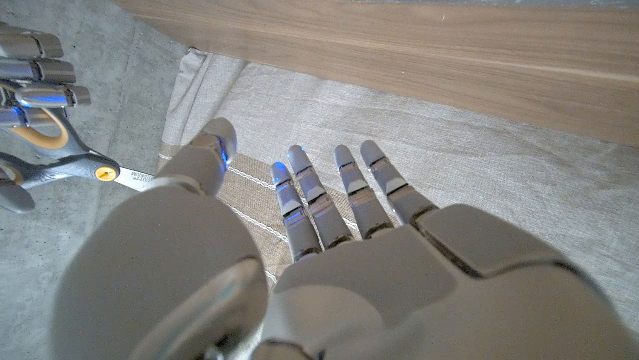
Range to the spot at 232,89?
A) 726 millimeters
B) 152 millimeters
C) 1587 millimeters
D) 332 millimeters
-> A)
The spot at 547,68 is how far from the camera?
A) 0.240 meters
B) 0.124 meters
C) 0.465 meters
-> A)
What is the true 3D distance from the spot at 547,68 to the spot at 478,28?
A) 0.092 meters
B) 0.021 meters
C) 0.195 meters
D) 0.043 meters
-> A)
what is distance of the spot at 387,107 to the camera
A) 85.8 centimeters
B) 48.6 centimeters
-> B)
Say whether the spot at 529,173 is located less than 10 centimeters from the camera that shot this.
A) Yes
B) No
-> B)
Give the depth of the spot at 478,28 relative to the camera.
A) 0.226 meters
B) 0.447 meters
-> A)
